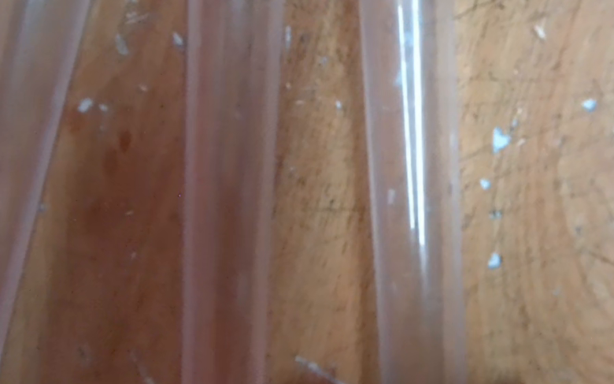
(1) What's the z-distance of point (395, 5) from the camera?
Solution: 0.088 meters
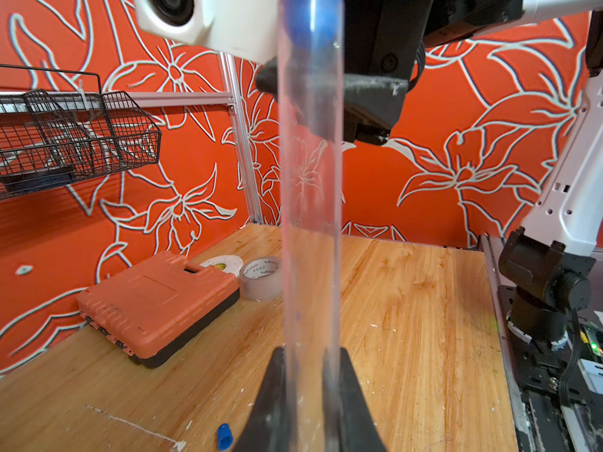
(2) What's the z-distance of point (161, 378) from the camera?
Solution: 0.399 meters
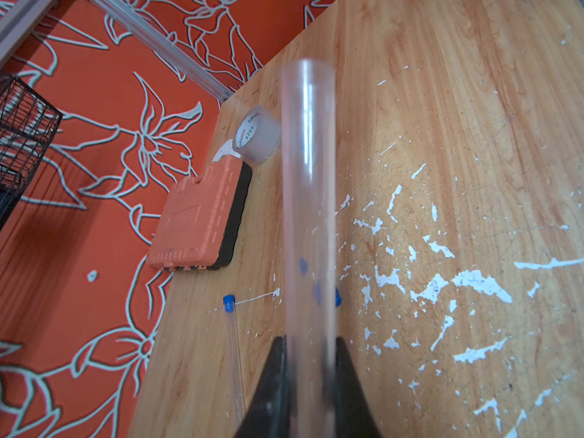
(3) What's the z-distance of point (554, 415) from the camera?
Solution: 0.130 meters
